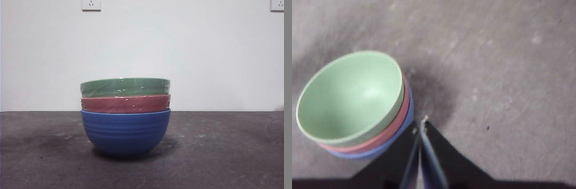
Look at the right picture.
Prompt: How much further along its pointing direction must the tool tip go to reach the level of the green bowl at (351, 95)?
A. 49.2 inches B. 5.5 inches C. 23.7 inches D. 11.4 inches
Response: D. 11.4 inches

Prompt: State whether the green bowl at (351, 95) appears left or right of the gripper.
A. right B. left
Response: B. left

